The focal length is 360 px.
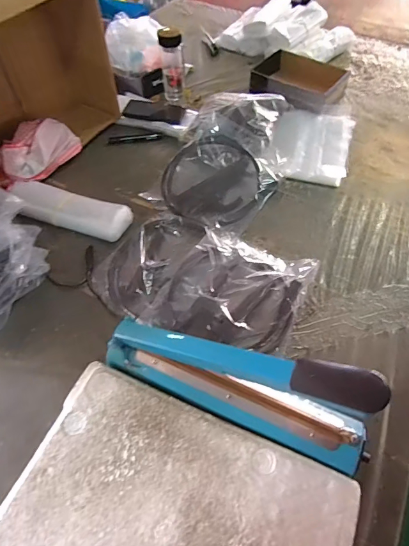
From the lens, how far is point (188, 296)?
63.4cm

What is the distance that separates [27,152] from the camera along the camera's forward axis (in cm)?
81.2

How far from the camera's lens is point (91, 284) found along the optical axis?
69.7cm

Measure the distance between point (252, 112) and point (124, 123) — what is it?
13.28 inches

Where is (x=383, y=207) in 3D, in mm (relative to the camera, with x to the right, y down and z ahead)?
(406, -149, 824)

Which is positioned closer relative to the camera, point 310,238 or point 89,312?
point 89,312

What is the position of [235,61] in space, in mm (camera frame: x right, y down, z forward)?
(101, -693, 1185)

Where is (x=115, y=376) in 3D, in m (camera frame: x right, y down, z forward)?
(-0.131, 0.152, 0.535)

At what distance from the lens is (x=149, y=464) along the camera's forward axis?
1.547 ft

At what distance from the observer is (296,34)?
3.725 feet

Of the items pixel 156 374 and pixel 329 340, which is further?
pixel 329 340

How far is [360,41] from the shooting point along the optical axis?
1.253 m

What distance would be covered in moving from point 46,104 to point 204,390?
82.6 centimetres

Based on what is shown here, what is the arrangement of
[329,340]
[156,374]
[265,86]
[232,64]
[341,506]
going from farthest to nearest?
[232,64] > [265,86] > [329,340] > [156,374] > [341,506]

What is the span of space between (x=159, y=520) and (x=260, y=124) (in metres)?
0.828

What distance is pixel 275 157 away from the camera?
87.2cm

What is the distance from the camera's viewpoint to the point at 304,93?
1.019m

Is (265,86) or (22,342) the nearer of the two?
(22,342)

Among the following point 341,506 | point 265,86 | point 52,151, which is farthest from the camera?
point 265,86

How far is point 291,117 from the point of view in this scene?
0.969 meters

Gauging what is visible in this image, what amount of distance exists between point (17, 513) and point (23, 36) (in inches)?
35.82

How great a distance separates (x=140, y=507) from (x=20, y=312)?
0.409 metres

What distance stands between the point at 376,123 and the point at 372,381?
893 millimetres
